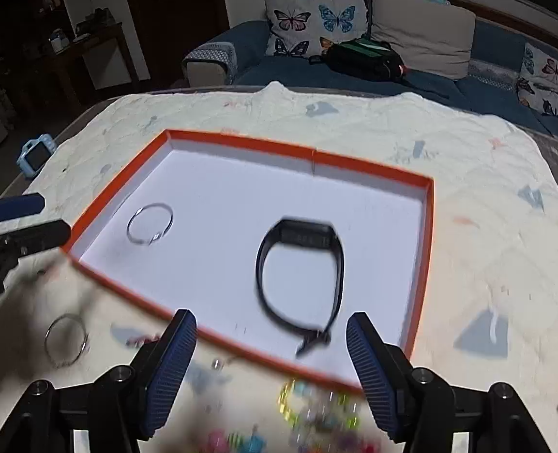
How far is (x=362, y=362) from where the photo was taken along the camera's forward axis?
3.68 inches

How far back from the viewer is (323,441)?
0.466 ft

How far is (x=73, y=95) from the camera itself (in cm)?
164.2

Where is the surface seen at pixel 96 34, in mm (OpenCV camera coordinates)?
(-1432, -1561, 1672)

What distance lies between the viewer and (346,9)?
131.8 centimetres

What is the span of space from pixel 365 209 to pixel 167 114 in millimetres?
350

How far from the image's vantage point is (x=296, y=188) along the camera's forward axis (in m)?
0.283

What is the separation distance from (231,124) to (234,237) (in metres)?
0.195

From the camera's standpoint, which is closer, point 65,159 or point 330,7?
point 65,159

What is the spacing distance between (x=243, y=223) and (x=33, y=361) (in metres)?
0.241

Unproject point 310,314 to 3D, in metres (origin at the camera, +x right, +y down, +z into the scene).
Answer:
(0.022, 0.061, 0.201)

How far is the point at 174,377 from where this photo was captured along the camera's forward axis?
83 millimetres

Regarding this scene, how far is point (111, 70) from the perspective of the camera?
2.248 meters

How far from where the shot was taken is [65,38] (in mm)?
1667

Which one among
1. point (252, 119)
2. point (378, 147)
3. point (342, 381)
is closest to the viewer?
point (342, 381)

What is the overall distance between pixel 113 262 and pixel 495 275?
1.101 feet

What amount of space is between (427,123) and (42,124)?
3498 mm

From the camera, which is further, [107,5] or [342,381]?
[107,5]

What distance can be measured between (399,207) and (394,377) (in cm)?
20.8

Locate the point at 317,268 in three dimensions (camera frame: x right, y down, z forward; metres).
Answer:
(0.030, 0.032, 0.225)

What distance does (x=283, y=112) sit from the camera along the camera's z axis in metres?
0.386

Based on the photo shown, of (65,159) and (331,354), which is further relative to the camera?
(65,159)

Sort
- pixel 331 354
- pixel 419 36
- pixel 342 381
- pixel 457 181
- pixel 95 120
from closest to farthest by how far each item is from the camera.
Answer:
pixel 342 381, pixel 331 354, pixel 457 181, pixel 95 120, pixel 419 36
